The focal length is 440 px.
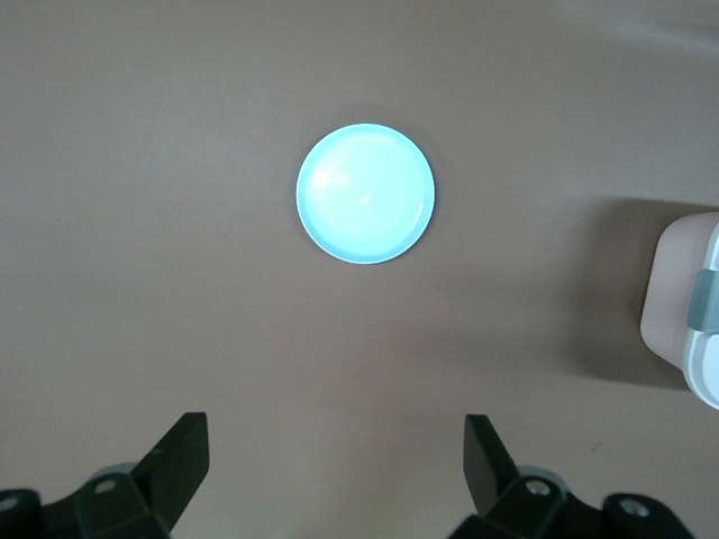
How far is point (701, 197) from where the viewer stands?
0.581 meters

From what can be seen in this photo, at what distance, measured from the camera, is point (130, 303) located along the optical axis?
63.7 centimetres

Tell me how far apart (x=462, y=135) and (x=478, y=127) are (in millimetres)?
23

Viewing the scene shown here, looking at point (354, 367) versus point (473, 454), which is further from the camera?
point (354, 367)

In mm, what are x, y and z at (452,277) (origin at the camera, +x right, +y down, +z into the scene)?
(125, 5, 611)

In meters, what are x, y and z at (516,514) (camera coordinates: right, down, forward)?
(0.034, 0.053, 0.094)

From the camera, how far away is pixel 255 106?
0.591 meters

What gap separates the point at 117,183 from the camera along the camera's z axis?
2.013 ft

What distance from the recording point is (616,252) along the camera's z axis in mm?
595

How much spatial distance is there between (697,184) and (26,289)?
3.153ft

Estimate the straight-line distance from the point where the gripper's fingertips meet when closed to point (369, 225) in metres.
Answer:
0.458

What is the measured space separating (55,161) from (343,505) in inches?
25.98

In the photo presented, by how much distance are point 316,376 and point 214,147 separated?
14.00 inches

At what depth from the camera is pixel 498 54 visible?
1.864 ft

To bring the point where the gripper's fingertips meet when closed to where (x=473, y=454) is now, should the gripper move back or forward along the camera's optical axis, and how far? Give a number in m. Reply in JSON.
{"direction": "back", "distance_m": 0.025}

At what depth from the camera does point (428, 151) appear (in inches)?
23.20

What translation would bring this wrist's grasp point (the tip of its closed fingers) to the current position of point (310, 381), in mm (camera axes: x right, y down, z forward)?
(-67, 95, 476)

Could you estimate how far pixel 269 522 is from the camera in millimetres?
675

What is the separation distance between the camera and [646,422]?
625 mm

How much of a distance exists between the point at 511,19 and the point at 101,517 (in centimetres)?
65.5

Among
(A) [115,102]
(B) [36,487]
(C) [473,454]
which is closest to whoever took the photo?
(C) [473,454]

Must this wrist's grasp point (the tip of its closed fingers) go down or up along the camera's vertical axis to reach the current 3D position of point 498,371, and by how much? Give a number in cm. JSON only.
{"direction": "down", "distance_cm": 7.7}

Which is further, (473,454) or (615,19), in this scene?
(615,19)

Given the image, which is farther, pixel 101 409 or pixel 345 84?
pixel 101 409

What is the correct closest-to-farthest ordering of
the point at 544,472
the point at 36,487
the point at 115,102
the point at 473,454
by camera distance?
the point at 473,454 → the point at 115,102 → the point at 544,472 → the point at 36,487

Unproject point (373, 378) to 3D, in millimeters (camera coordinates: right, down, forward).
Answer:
(15, 153, 635)

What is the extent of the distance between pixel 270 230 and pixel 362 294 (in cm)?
15.8
